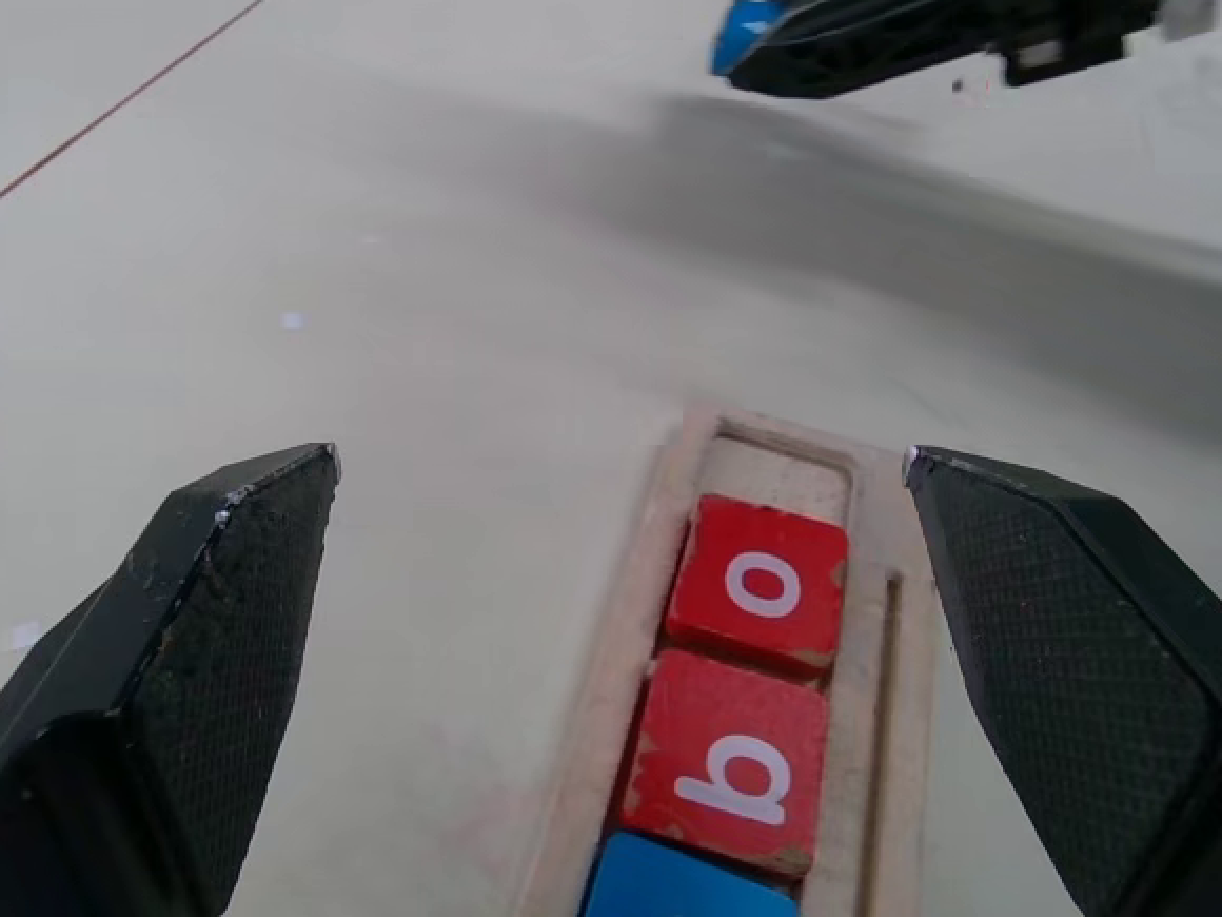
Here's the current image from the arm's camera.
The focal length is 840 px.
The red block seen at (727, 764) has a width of 3.0 centimeters.
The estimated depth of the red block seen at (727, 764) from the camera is 13.9 centimeters.
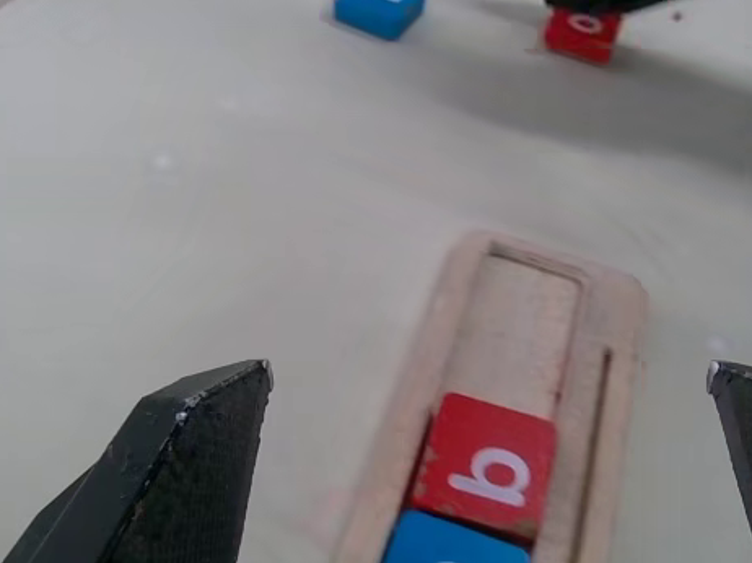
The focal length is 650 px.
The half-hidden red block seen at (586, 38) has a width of 1.9 centimeters.
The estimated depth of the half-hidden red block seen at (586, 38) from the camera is 27.8 centimeters.
